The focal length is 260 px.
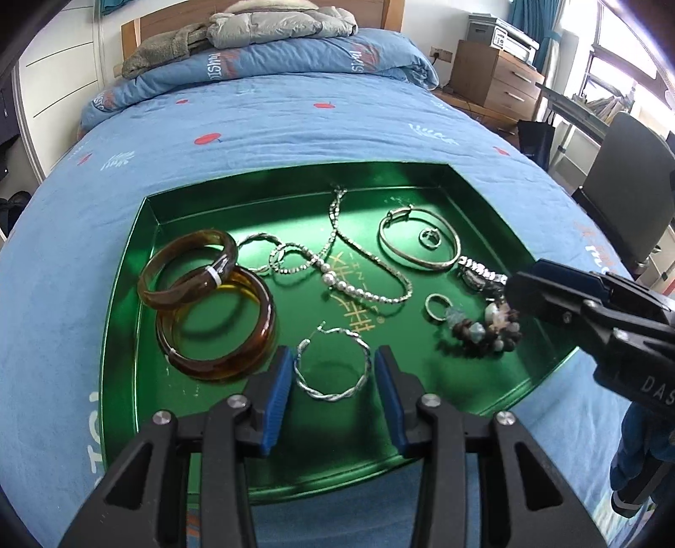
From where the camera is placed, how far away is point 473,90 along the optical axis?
3.550 feet

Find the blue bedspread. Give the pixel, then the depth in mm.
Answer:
(295, 127), 343 mm

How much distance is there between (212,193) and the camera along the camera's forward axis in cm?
19.1

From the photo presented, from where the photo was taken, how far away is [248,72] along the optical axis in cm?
66.4

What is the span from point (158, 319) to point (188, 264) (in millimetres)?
52

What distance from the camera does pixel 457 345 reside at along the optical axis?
0.493 ft

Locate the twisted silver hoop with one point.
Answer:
[333, 365]

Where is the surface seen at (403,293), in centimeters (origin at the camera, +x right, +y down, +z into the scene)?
(4.7, 0.6, 17.1)

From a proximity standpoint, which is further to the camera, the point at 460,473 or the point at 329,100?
the point at 329,100

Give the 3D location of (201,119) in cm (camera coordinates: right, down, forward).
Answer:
(-25.6, -31.6, 37.6)

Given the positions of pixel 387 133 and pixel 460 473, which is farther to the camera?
pixel 387 133

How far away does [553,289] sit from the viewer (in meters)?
0.088

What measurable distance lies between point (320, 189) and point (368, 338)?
0.142 m

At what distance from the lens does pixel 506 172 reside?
0.346 meters

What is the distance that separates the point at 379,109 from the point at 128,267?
53.8cm

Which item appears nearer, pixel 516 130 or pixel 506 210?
pixel 506 210

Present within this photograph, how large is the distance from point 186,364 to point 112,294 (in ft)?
0.212

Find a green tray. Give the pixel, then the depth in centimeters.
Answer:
(127, 295), 12.9 centimeters

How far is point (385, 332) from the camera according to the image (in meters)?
0.153

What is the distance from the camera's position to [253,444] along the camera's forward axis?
0.063 meters
